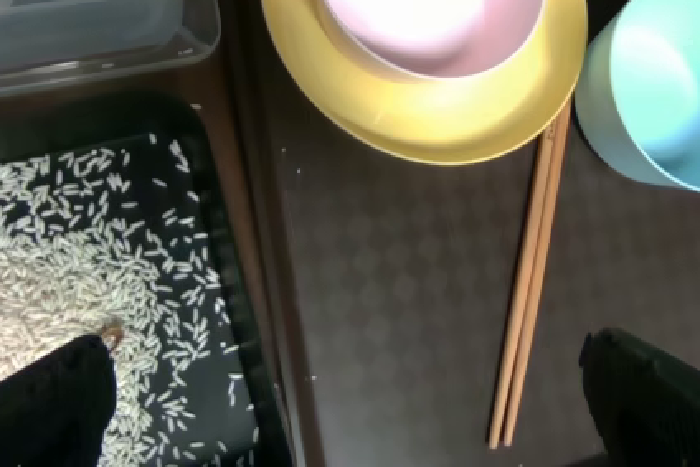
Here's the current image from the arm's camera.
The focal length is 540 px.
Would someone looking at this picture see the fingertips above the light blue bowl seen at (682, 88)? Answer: Nope.
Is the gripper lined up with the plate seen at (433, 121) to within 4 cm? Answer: Nope.
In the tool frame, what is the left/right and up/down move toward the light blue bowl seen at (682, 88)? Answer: Right 21.2 cm, down 2.8 cm.
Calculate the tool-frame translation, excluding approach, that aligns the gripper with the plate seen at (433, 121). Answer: Right 4.9 cm, down 3.2 cm.
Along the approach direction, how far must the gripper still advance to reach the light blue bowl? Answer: Approximately 25.2 cm.
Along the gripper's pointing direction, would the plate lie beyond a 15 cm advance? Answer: Yep.
